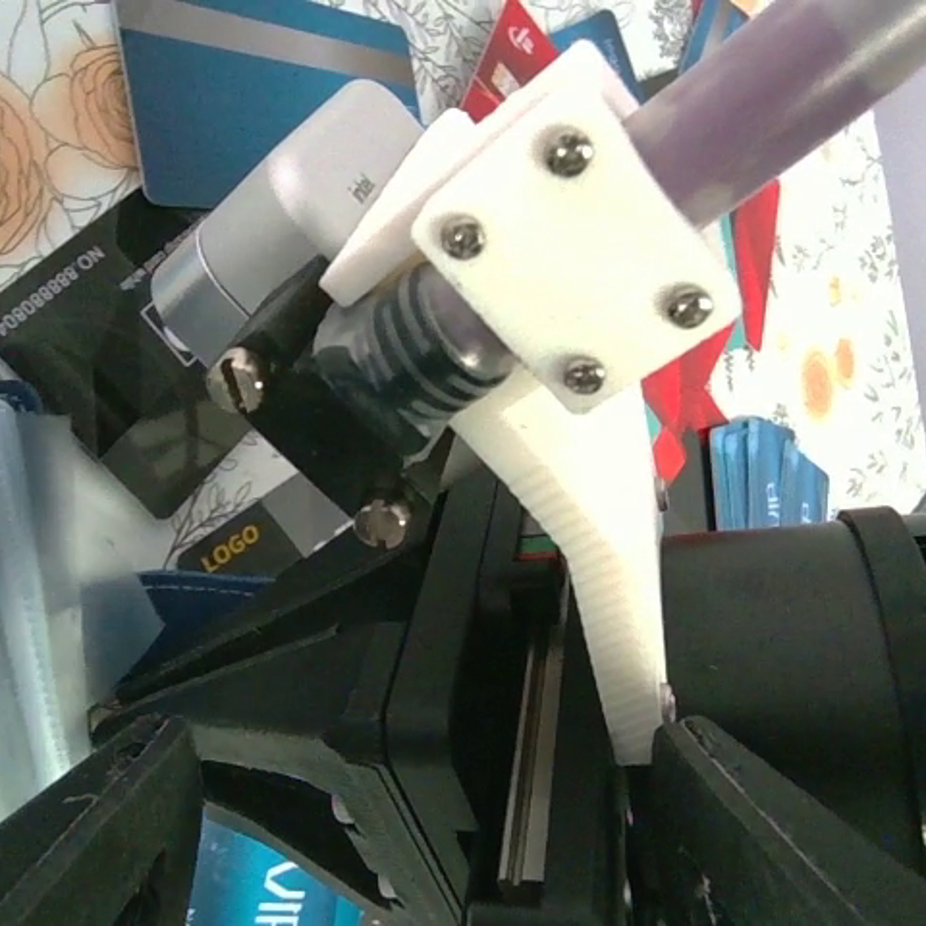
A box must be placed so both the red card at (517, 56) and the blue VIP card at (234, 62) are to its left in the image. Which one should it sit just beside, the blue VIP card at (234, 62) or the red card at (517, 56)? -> the red card
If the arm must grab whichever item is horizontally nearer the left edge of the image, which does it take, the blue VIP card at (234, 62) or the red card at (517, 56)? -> the blue VIP card
